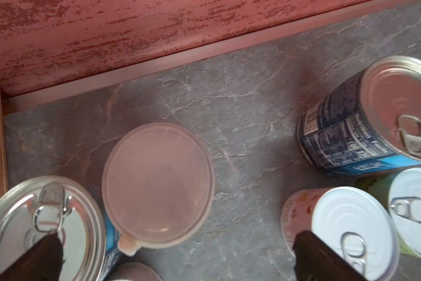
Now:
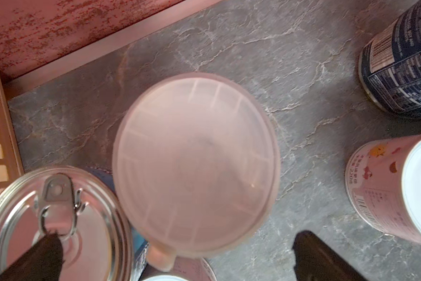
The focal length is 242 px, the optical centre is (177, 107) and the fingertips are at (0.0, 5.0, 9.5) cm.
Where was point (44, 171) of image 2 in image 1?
[43, 179]
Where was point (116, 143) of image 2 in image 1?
[108, 163]
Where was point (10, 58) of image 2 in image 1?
[13, 80]
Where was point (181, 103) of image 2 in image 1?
[155, 142]
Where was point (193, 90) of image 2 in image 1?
[164, 134]
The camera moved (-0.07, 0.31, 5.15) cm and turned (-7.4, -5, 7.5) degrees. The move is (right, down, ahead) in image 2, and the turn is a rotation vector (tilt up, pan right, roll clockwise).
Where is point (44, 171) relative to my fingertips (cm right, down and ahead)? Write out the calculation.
Match in image 1: (43, 179)
Lens distortion: small
With the camera's turn undone = (43, 179) rotated by (7.4, 5, -7.5) degrees = (81, 158)
Disparity in x = 81 − 44 = 37 px
Pixels from centre = 81 − 177 = -96 px
Depth = (focal length × move right − pixels from centre × move ahead) ÷ disparity = (242 × (-0.07) − (-96) × 5.15) ÷ 37 = (-16.94 − (-494.4)) ÷ 37 = 477.46 ÷ 37 = 12.9 cm
Right of the camera ≈ -7.1 cm
Down from the camera ≈ 3.2 cm
Offset = (right, down, depth) − fingertips = (-7.1, 3.2, 12.9) − (0.0, 5.0, 9.5) = (-7.1, -1.8, 3.4) cm
Between the fingers? no
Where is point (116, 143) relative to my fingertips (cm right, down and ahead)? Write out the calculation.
Match in image 1: (108, 163)
Lens distortion: small
With the camera's turn undone = (108, 163) rotated by (7.4, 5, -7.5) degrees = (137, 137)
Disparity in x = 137 − 116 = 21 px
Pixels from centre = 137 − 177 = -40 px
Depth = (focal length × move right − pixels from centre × move ahead) ÷ disparity = (242 × (-0.07) − (-40) × 5.15) ÷ 21 = (-16.94 − (-206)) ÷ 21 = 189.06 ÷ 21 = 9.0 cm
Right of the camera = (x − centre x) × depth ÷ focal length = (116 − 177) × 9.0 ÷ 242 = -2.3 cm
Down from the camera = (y − centre y) × depth ÷ focal length = (143 − 107) × 9.0 ÷ 242 = 1.3 cm
Offset = (right, down, depth) − fingertips = (-2.3, 1.3, 9.0) − (0.0, 5.0, 9.5) = (-2.3, -3.7, -0.5) cm
Between the fingers? no
